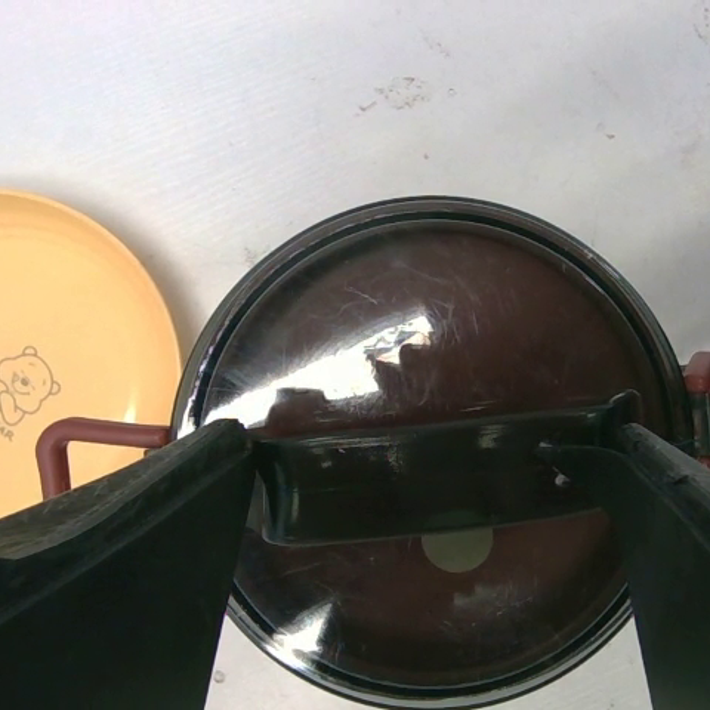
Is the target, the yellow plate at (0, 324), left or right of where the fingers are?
Left
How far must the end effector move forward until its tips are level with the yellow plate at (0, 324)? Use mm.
148 millimetres
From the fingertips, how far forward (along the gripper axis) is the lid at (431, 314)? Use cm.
3.7 centimetres
